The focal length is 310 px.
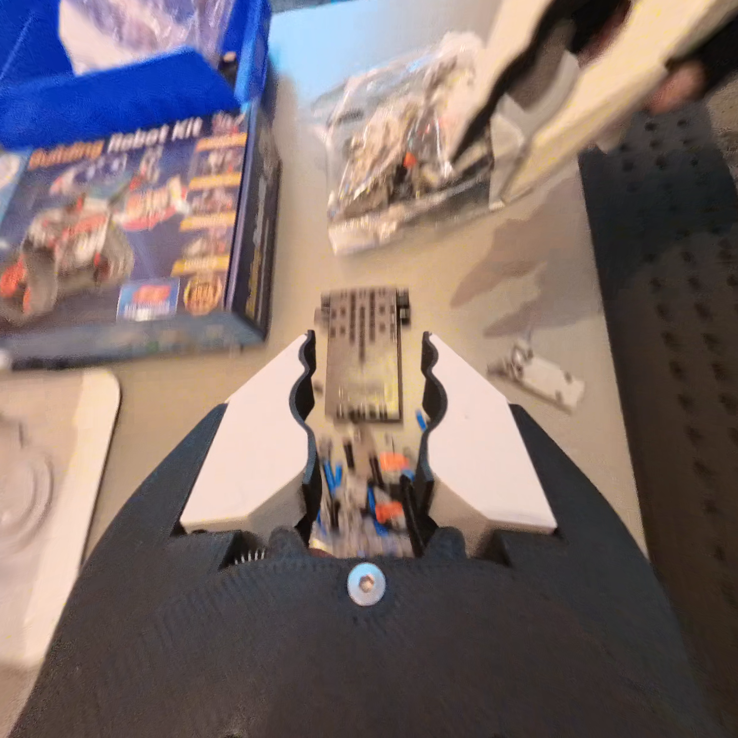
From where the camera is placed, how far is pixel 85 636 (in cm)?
4.7

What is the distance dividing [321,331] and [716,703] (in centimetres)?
32.8

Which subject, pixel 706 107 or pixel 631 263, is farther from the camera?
pixel 706 107

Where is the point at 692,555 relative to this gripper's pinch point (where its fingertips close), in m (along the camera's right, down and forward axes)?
(0.188, 0.124, 0.028)

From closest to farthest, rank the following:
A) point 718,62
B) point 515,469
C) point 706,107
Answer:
point 515,469 → point 718,62 → point 706,107

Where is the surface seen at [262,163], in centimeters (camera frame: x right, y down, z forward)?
(-10.3, -19.8, 29.8)

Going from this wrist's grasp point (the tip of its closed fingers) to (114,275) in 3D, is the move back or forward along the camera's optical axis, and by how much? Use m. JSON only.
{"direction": "forward", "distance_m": 0.105}

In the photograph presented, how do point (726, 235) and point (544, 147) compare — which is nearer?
point (544, 147)

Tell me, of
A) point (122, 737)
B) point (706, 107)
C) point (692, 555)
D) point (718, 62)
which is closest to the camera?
point (122, 737)

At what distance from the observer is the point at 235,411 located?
9.0 cm

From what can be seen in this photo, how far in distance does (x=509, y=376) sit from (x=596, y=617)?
0.212 m

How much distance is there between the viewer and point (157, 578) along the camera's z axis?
0.175 feet

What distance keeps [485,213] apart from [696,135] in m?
0.173

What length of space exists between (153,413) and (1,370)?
0.626ft

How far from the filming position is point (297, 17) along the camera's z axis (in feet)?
1.384

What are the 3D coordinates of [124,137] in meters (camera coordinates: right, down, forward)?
(-0.246, -0.233, 0.312)

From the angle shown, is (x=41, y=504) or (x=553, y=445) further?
(x=41, y=504)

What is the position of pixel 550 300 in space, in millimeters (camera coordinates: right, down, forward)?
(150, -56, 256)

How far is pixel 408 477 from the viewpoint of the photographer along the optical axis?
0.230 metres

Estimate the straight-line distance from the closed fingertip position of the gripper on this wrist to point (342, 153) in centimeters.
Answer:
20.9

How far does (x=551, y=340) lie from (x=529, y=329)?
18 millimetres

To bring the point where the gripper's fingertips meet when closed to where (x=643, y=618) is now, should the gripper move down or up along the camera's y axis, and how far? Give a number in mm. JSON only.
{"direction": "down", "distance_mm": 55}

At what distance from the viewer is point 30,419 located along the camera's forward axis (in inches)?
11.69

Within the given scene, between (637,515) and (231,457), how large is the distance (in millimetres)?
258

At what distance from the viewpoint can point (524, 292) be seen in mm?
261

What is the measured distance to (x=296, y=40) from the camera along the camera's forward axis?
408 mm

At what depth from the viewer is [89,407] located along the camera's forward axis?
0.290 m
